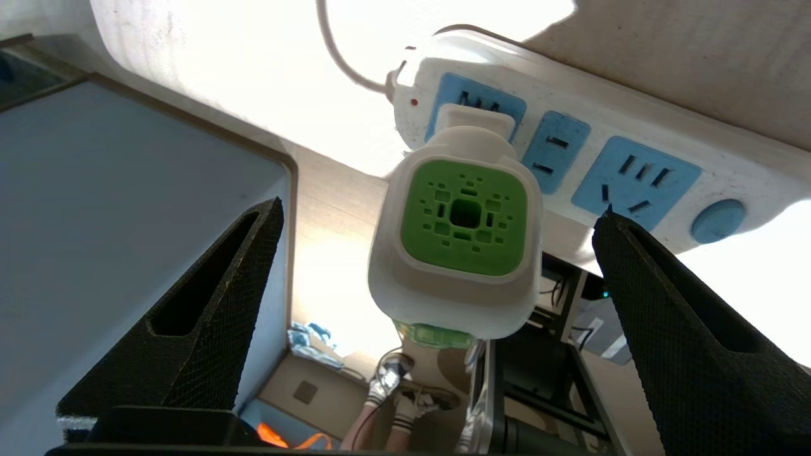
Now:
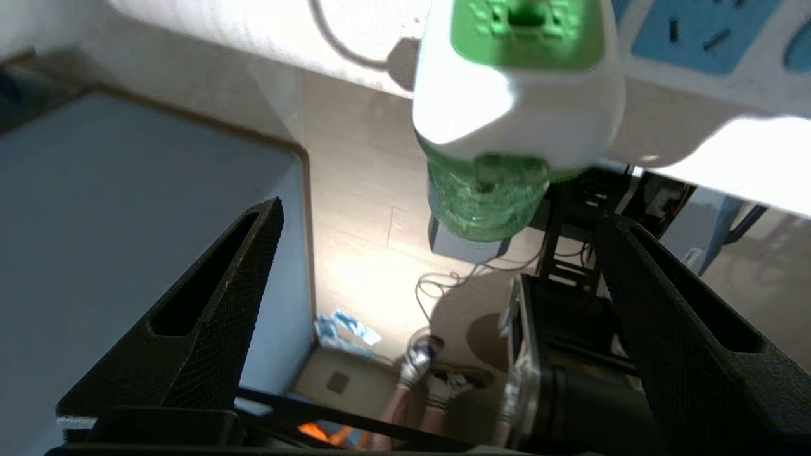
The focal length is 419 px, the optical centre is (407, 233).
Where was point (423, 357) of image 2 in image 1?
[393, 375]
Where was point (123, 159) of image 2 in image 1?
[111, 153]
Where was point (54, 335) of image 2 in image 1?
[19, 330]
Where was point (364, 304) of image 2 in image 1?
[339, 317]
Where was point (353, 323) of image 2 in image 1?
[326, 334]
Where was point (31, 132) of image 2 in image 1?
[19, 117]
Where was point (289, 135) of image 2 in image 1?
[280, 146]
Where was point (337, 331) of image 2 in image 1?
[310, 340]
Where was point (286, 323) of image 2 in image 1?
[258, 330]
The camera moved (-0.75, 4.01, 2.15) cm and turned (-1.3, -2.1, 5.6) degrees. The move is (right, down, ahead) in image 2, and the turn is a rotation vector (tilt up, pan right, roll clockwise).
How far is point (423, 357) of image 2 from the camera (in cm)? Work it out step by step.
Match in image 1: (393, 375)
Lens distortion: small
Corrected for the turn = (393, 375) rotated by (1.3, 2.1, -5.6) degrees = (422, 364)
Shift in y = 364 − 357 = 7 px, too small to triangulate
Depth ≈ 182.7 cm
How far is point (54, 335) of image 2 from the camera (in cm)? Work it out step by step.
Match in image 1: (19, 330)
Lens distortion: small
Corrected for the turn = (19, 330) rotated by (1.3, 2.1, -5.6) degrees = (59, 352)
Shift in y = 352 − 335 = 17 px
Pixels from centre = 352 − 233 = 119 px
Depth = (focal length × move down − pixels from centre × move ahead) / shift = (419 × 4.01 − 119 × 2.15) / 17 = (1680.19 − 255.85) / 17 = 1424.34 / 17 = 83.8 cm
